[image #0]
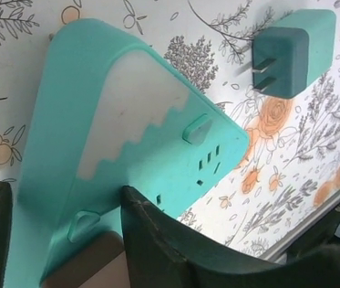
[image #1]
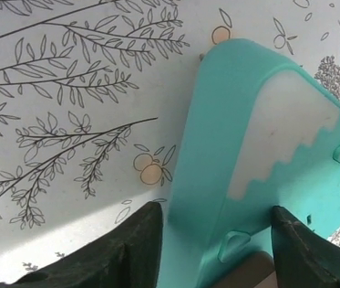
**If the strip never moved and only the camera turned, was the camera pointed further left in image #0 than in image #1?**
no

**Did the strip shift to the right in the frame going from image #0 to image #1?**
yes

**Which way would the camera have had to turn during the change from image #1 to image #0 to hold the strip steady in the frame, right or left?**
left

